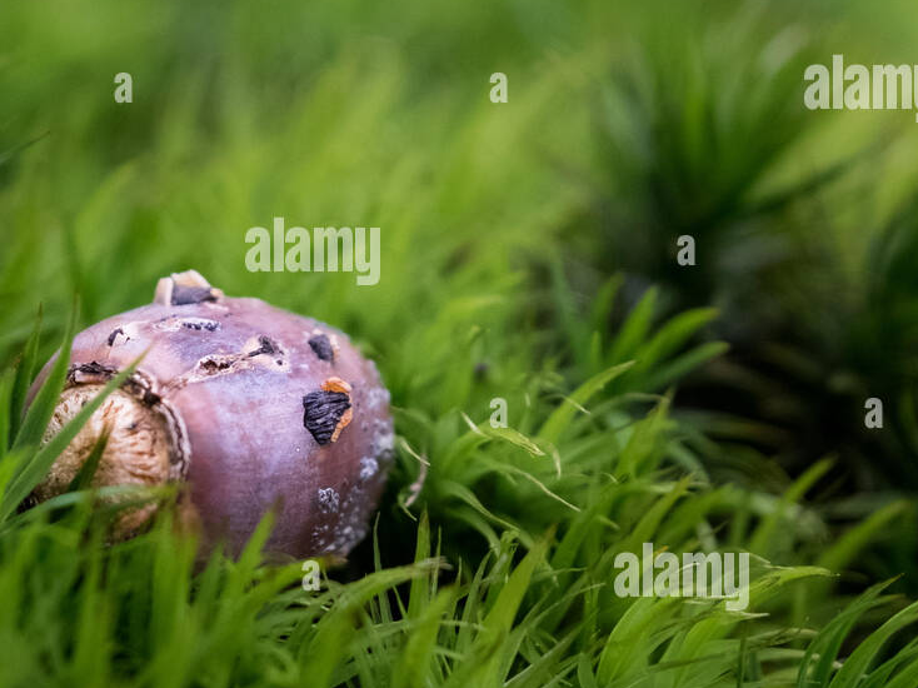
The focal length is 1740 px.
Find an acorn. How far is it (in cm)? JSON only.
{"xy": [232, 420], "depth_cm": 9.7}
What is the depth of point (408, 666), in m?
0.10
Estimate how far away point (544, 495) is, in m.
0.11
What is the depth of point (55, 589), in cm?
9.2
